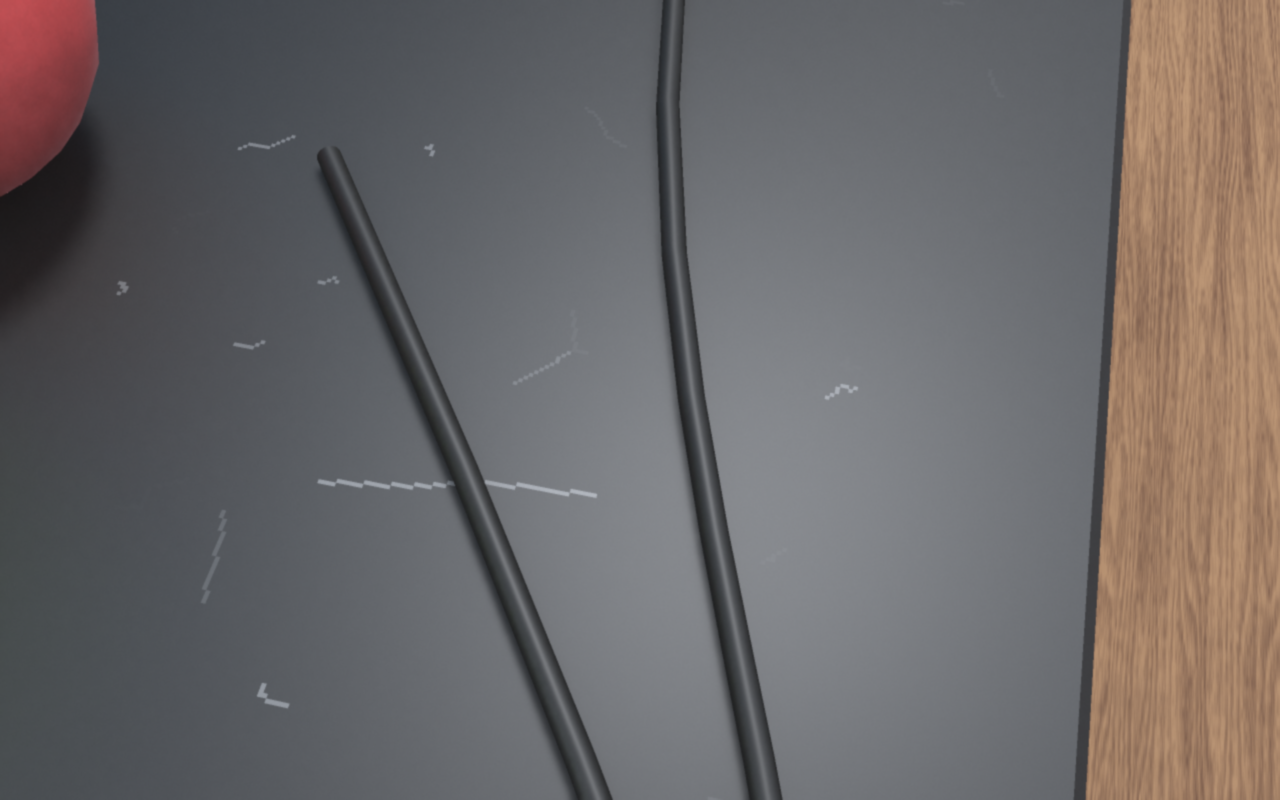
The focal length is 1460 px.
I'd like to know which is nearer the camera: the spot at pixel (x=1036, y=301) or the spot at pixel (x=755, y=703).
Closer: the spot at pixel (x=755, y=703)

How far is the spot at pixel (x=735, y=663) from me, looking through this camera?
I'd estimate 19 centimetres.

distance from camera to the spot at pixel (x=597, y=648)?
20 centimetres, roughly.

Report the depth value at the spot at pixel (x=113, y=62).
Its depth is about 26 centimetres.

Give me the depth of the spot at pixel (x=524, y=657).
It's about 19 centimetres away.

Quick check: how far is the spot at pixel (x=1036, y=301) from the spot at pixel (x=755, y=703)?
Best guess: 8 centimetres.

